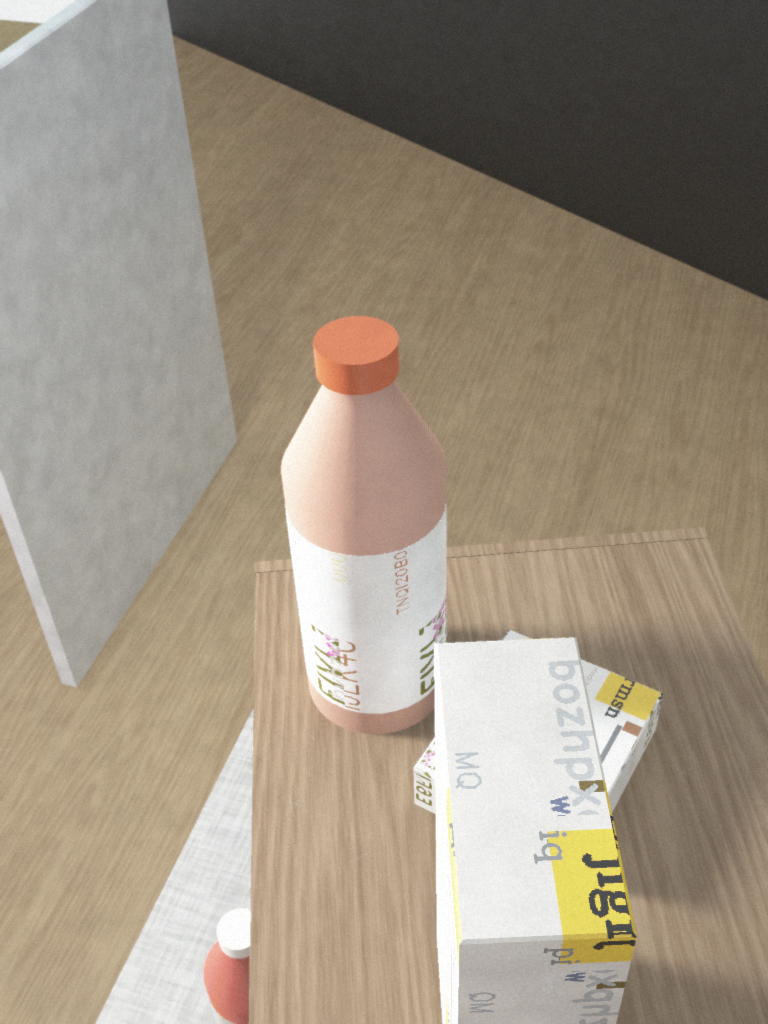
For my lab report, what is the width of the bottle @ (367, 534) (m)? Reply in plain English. That'd be about 0.062 m.
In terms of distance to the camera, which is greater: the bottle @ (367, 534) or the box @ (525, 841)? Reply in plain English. That's the bottle.
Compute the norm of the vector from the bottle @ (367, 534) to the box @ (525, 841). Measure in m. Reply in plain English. roughly 0.172 m
